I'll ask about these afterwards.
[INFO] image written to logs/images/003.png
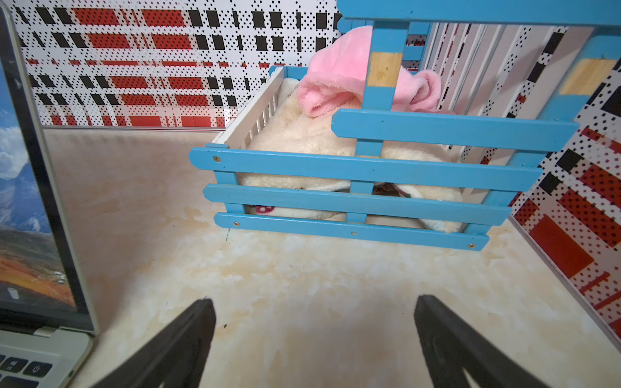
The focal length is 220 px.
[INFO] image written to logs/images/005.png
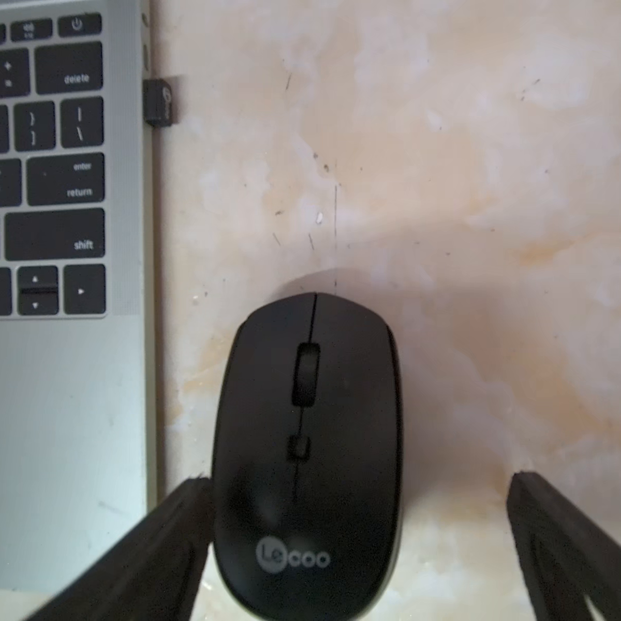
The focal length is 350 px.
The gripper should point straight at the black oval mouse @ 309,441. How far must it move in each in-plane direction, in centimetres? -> 1.4 centimeters left; 1.3 centimeters up.
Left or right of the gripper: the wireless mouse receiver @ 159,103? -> Left.
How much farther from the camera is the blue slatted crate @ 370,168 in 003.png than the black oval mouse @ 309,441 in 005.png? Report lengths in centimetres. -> 9.4 centimeters.
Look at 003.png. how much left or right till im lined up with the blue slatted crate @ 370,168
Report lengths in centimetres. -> 4.8 centimeters right.
